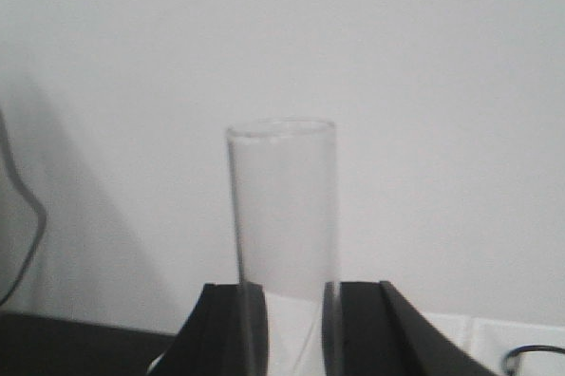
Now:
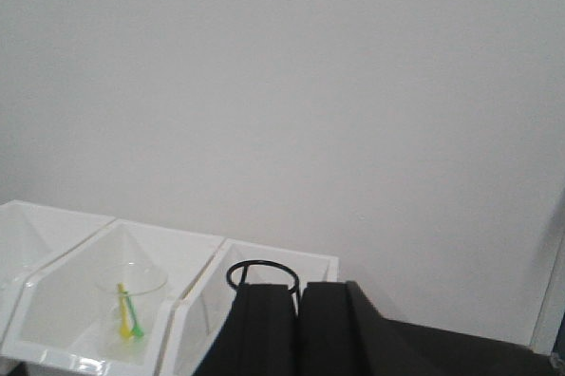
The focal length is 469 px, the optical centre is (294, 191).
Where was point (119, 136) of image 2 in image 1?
[335, 224]
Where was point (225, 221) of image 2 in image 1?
[458, 301]
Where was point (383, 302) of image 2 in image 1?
out of view
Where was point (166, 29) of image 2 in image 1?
[375, 115]
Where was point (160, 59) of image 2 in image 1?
[370, 144]
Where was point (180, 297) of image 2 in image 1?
out of view
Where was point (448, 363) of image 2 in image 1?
out of view
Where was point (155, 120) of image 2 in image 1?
[370, 203]
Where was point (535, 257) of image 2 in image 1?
out of view
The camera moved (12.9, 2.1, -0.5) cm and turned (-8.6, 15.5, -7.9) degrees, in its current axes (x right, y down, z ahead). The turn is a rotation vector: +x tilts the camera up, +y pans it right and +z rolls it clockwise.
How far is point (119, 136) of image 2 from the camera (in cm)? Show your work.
Same point in image 1: (335, 224)
Lens distortion: small
With the camera's turn undone = (335, 224) rotated by (8.6, -15.5, 7.9) degrees = (207, 150)
Disparity in x = 207 - 119 = 88 px
Pixels from centre = 207 - 294 = -87 px
Depth = (focal length · move right - pixels from centre · move ahead) / disparity = (469 · 12.9 - (-87) · (-0.5)) / 88 = (6050.1 - 43.5) / 88 = 6006.6 / 88 = 68.3 cm
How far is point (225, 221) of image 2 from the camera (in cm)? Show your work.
Same point in image 1: (458, 301)
Lens distortion: small
With the camera's turn undone = (458, 301) rotated by (8.6, -15.5, 7.9) degrees = (312, 236)
Disparity in x = 312 - 225 = 87 px
Pixels from centre = 312 - 294 = 18 px
Depth = (focal length · move right - pixels from centre · move ahead) / disparity = (469 · 12.9 - 18 · (-0.5)) / 87 = (6050.1 - (-9)) / 87 = 6059.1 / 87 = 69.6 cm
